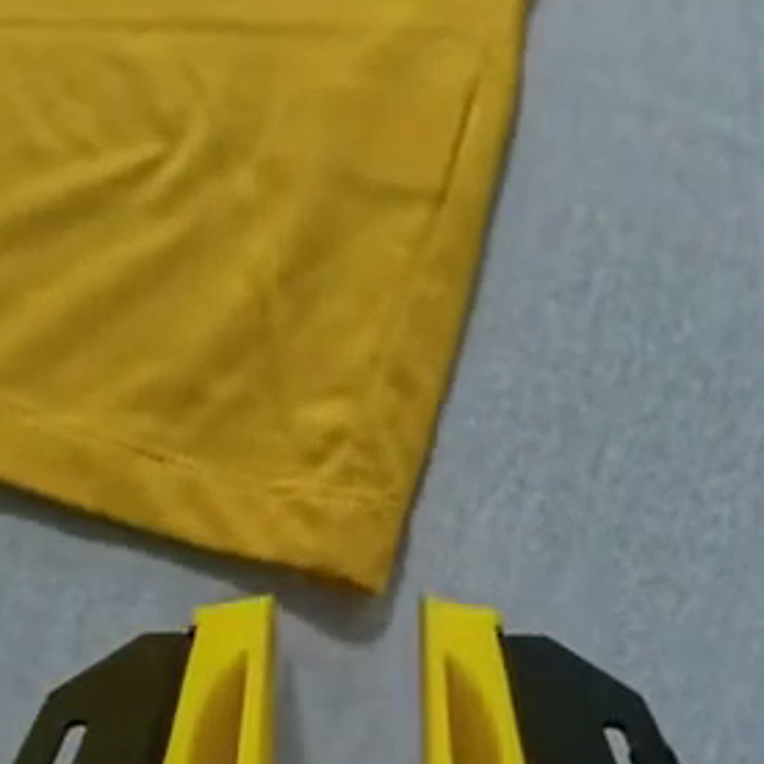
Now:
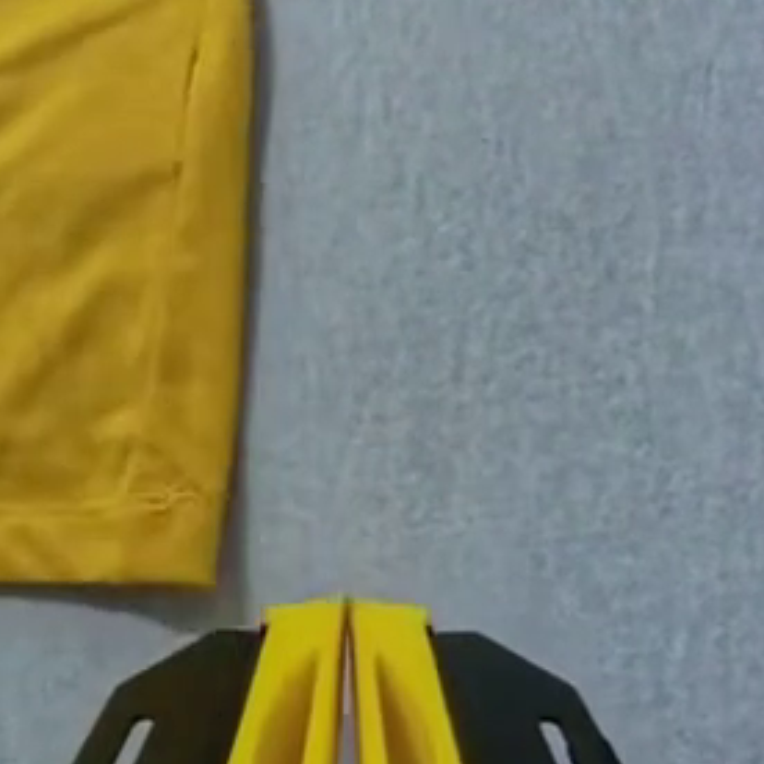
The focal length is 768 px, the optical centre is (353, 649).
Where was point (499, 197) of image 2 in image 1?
[663, 335]
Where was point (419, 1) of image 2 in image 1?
[638, 140]
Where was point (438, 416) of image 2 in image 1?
[572, 500]
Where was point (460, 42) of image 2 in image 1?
[662, 191]
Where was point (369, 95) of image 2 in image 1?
[580, 202]
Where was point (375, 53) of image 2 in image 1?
[592, 168]
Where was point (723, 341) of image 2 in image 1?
out of view
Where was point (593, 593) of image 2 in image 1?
[657, 690]
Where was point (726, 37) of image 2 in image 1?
out of view
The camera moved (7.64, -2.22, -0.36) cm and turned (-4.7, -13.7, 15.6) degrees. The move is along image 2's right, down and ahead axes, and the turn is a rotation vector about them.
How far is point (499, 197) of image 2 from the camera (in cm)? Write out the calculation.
Same point in image 1: (663, 335)
Lens distortion: too large to triangulate
Depth by eye ≈ 19.7 cm
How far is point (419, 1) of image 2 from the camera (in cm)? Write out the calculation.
Same point in image 1: (638, 140)
Lens distortion: too large to triangulate
Depth by eye ≈ 19.5 cm
